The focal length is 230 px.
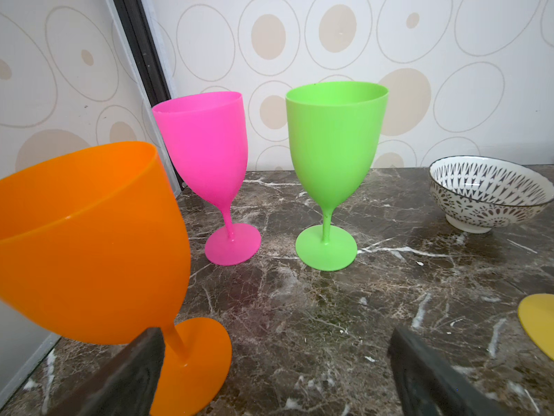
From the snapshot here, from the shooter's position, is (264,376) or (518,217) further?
(518,217)

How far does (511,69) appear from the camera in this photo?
1.208 feet

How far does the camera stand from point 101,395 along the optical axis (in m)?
0.063

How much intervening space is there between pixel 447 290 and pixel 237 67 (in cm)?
43.4

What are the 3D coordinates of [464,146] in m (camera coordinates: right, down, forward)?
(0.351, -0.107, 0.436)

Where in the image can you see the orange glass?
(73, 244)

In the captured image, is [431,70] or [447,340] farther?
[431,70]

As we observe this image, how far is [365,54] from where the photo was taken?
384 millimetres

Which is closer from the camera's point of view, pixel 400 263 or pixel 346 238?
pixel 400 263

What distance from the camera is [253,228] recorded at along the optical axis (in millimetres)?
327

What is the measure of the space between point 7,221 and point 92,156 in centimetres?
4.7

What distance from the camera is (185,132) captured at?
19.0 centimetres

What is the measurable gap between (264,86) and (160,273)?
0.393 metres

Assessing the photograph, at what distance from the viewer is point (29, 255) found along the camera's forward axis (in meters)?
0.076

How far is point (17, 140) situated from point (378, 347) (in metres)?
0.405

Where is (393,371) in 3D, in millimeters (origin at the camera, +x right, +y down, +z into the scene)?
(47, 62, 95)

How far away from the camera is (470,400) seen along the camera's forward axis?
6.1 centimetres

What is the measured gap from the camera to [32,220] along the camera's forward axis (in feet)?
0.397
